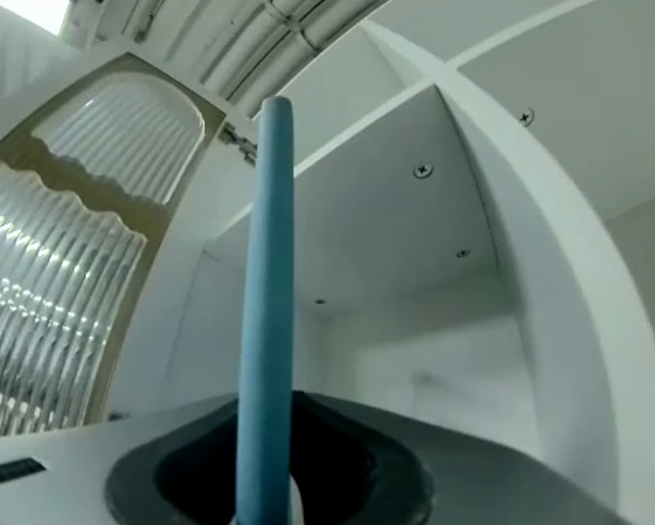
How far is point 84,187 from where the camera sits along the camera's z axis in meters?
0.18

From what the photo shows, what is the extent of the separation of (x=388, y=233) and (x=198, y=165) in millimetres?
265

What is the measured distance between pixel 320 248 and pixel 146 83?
0.38 metres

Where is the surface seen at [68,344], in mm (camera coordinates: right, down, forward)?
(-203, 65, 129)

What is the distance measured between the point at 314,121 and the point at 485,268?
375mm

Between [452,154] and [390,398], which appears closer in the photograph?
[452,154]

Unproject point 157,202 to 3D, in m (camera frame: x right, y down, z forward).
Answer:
(-0.190, -0.071, 0.239)

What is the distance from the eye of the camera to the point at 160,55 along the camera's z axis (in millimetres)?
946

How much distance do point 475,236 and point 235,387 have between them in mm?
297

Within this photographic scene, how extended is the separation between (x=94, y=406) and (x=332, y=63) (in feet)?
1.76

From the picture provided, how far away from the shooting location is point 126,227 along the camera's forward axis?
20.2 cm

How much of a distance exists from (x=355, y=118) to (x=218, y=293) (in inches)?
15.24

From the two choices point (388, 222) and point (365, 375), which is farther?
point (365, 375)

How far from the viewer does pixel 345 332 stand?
38.4cm

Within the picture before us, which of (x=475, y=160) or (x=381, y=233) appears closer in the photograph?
(x=475, y=160)

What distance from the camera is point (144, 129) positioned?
0.836 feet

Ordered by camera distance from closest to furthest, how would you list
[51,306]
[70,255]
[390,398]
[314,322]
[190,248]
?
[51,306], [70,255], [190,248], [390,398], [314,322]

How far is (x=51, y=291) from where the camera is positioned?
5.12 inches

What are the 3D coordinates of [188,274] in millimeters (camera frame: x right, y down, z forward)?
(-148, 13, 241)

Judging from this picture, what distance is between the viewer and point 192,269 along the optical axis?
0.811 ft

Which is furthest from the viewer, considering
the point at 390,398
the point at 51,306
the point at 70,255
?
the point at 390,398

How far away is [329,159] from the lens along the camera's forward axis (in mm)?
178

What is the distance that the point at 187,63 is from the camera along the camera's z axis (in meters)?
1.02
